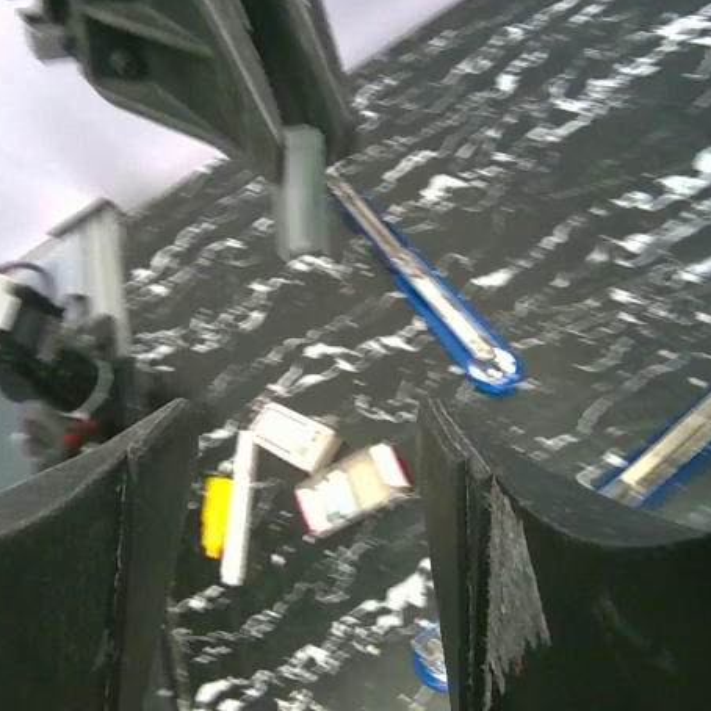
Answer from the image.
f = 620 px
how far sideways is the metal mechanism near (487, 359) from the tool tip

0.120 m right

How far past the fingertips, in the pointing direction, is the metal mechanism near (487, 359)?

0.196 m

